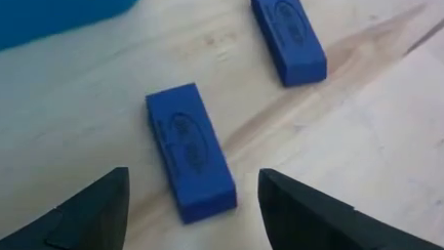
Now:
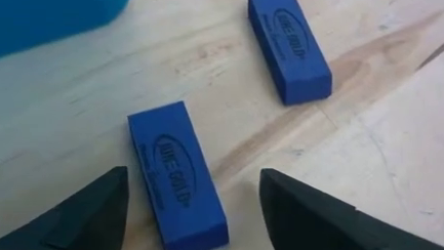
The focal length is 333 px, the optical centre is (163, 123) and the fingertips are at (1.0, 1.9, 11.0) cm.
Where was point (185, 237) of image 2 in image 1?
[198, 201]
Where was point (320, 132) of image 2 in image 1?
[317, 111]
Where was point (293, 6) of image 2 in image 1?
out of view
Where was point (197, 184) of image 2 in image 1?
[208, 154]
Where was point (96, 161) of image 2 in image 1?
[115, 139]
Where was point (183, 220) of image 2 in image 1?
[196, 185]
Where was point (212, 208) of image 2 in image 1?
[222, 176]
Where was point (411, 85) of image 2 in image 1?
[398, 70]
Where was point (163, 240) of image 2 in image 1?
[179, 203]
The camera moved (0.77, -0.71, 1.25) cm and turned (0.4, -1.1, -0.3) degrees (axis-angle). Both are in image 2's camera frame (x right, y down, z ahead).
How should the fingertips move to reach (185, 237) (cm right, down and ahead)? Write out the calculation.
Same point in image 1: (198, 201)
Lens distortion: small
Corrected for the turn = (198, 201) rotated by (-0.4, 1.1, 0.3) degrees = (204, 204)
Parallax in y = 204 − 237 = -33 px
Pixels from centre = 204 − 123 = 81 px
Depth = (focal length × move down − pixels from centre × move ahead) / parallax = (333 × (-0.71) − 81 × 1.25) / (-33) = (-236.43 − 101.25) / (-33) = -337.68 / (-33) = 10.2 cm
Right of the camera = (x − centre x) × depth / focal length = (185 − 163) × 10.2 / 333 = 0.7 cm
Down from the camera = (y − centre y) × depth / focal length = (237 − 123) × 10.2 / 333 = 3.5 cm
Offset = (right, down, depth) − fingertips = (0.7, 3.5, 10.2) − (1.0, 1.9, 11.0) = (-0.3, 1.6, -0.8) cm
Between the fingers? maybe
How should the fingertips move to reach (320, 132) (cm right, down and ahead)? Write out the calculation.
Same point in image 1: (317, 111)
Lens distortion: small
Corrected for the turn = (317, 111) rotated by (-0.4, 1.1, 0.3) degrees = (325, 114)
Parallax in y = 114 − 132 = -18 px
Pixels from centre = 114 − 123 = -9 px
Depth = (focal length × move down − pixels from centre × move ahead) / parallax = (333 × (-0.71) − (-9) × 1.25) / (-18) = (-236.43 − (-11.25)) / (-18) = -225.18 / (-18) = 12.5 cm
Right of the camera = (x − centre x) × depth / focal length = (320 − 163) × 12.5 / 333 = 5.9 cm
Down from the camera = (y − centre y) × depth / focal length = (132 − 123) × 12.5 / 333 = 0.3 cm
Offset = (right, down, depth) − fingertips = (5.9, 0.3, 12.5) − (1.0, 1.9, 11.0) = (4.9, -1.6, 1.5) cm
Between the fingers? no
